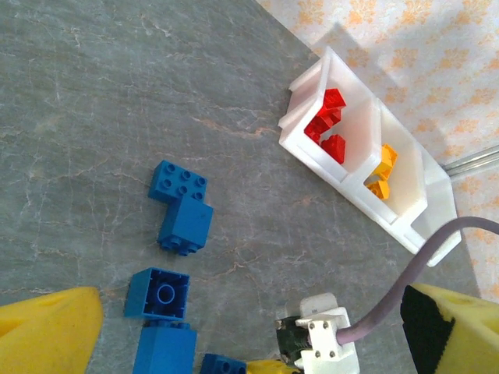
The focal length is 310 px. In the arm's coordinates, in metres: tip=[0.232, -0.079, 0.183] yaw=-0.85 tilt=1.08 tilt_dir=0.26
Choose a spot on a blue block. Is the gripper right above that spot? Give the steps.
Blue block: pixel (157, 291)
Where the gripper would land: (95, 322)
Error right in the picture ≈ 0.028 m
Error up in the picture ≈ 0.020 m
Picture right, in the arm's axes = (cos(yaw), sin(yaw)) = (cos(-0.85), sin(-0.85)) = (0.660, -0.751)
Picture up, in the arm's axes = (-sin(yaw), cos(yaw)) = (0.751, 0.660)
Move = error right × picture right + error up × picture up = 0.028 × (0.660, -0.751) + 0.020 × (0.751, 0.660) = (0.034, -0.008) m
New position = tip + move = (0.232, -0.079) + (0.034, -0.008) = (0.266, -0.087) m
Length of the move = √(0.034² + (-0.008)²) = 0.035 m
Lined up (within 0.02 m)? 0.035 ≥ 0.02, so no
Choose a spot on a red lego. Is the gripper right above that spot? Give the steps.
Red lego: pixel (333, 146)
Where the gripper would land: (95, 322)
Error right in the picture ≈ 0.278 m
Error up in the picture ≈ 0.247 m
Picture right, in the arm's axes = (cos(yaw), sin(yaw)) = (cos(-0.85), sin(-0.85)) = (0.660, -0.751)
Picture up, in the arm's axes = (-sin(yaw), cos(yaw)) = (0.751, 0.660)
Move = error right × picture right + error up × picture up = 0.278 × (0.660, -0.751) + 0.247 × (0.751, 0.660) = (0.369, -0.046) m
New position = tip + move = (0.232, -0.079) + (0.369, -0.046) = (0.601, -0.125) m
Length of the move = √(0.369² + (-0.046)²) = 0.372 m
Lined up (within 0.02 m)? 0.372 ≥ 0.02, so no
